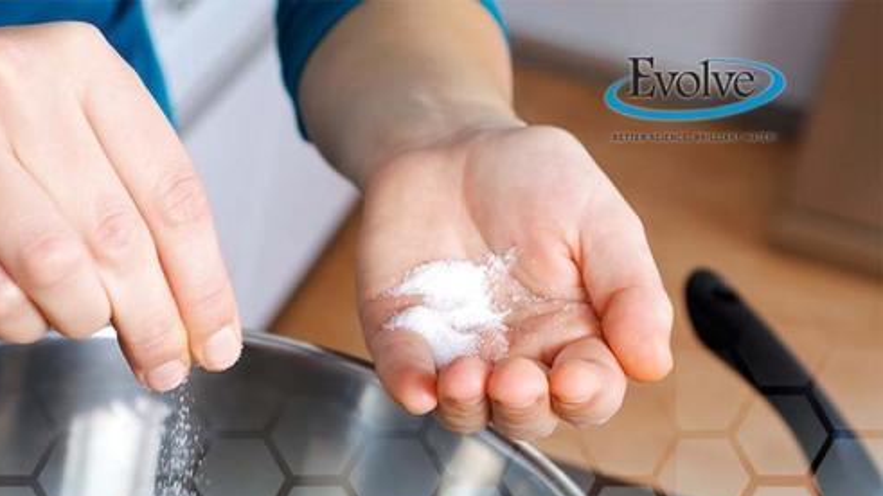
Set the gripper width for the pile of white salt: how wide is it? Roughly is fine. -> 33 mm
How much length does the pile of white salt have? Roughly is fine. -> 50 mm
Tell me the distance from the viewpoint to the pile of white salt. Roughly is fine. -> 743 mm
